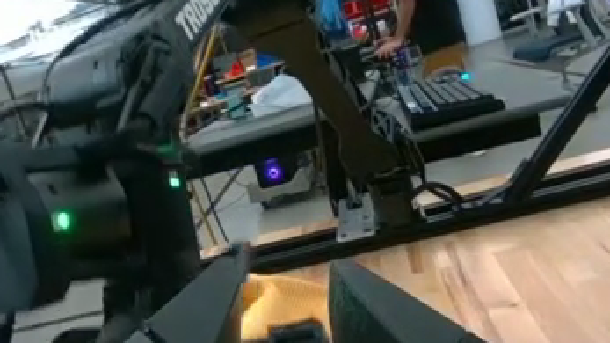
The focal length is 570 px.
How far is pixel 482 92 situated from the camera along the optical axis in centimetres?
118.6

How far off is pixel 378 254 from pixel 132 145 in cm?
54.7

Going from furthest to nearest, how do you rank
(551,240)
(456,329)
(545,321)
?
(551,240) → (545,321) → (456,329)

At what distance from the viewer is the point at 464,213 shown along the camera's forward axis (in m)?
0.793

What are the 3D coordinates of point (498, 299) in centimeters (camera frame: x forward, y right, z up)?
(58.9, 18.9, -12.8)

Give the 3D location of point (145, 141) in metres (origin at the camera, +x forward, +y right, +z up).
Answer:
(0.279, -0.081, 0.015)

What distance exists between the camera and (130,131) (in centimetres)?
27.3

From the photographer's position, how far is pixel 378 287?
0.091 meters

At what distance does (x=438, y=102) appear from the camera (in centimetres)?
117.3

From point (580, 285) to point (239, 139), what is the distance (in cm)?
75.3

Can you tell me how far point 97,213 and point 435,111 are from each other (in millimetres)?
935

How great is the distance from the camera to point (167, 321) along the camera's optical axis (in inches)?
2.91

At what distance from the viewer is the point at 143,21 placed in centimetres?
30.3

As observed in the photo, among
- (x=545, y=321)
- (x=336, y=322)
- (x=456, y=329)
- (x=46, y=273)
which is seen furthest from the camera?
(x=545, y=321)

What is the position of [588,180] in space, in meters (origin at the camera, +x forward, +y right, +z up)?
(0.794, 0.366, -0.012)

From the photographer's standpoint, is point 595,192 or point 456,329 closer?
point 456,329

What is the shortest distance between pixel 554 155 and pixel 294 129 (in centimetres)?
52.7

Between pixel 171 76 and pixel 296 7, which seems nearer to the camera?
pixel 171 76

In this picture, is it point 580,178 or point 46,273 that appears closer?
point 46,273

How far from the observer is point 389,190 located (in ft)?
2.530

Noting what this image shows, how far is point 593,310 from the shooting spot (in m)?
0.532

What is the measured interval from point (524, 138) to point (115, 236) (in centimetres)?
94.8

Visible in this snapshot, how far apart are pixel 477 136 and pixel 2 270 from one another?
38.00 inches
